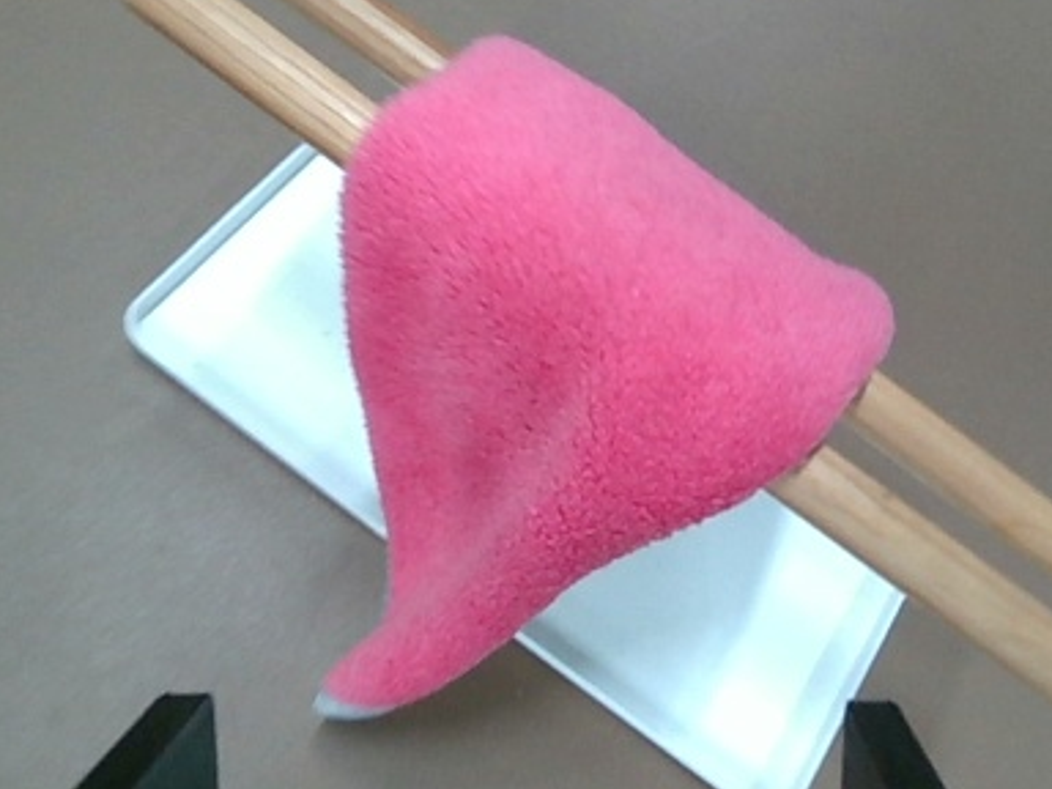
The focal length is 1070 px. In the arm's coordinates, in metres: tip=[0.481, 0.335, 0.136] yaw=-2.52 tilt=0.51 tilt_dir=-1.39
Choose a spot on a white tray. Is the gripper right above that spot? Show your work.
White tray: pixel (730, 639)
Going straight down, the gripper lands at: (450, 728)
Error right in the image ≈ 0.083 m
Error up in the image ≈ 0.024 m
Image right, in the arm's axes = (cos(yaw), sin(yaw)) = (cos(-2.52), sin(-2.52)) = (-0.813, -0.582)
Image up, in the arm's axes = (-sin(yaw), cos(yaw)) = (0.582, -0.813)
Move = error right · image right + error up · image up = 0.083 · (-0.813, -0.582) + 0.024 · (0.582, -0.813) = (-0.054, -0.068) m
Target = tip + move = (0.481, 0.335) + (-0.054, -0.068) = (0.427, 0.267) m
Length of the move = √((-0.054)² + (-0.068)²) = 0.087 m
Lined up (within 0.02 m)? 0.087 ≥ 0.02, so no
